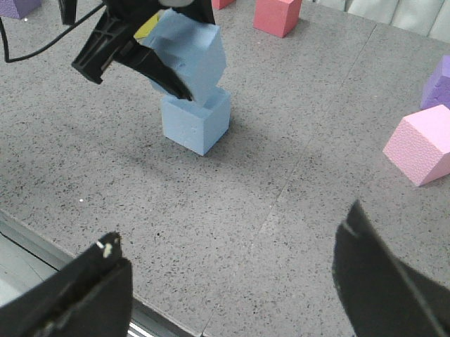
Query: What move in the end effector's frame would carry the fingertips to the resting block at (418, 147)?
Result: Right: 21.2 cm, down: 5.2 cm, forward: 27.2 cm
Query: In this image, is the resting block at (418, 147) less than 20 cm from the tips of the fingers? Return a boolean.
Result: False
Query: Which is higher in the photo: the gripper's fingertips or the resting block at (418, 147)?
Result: The resting block at (418, 147)
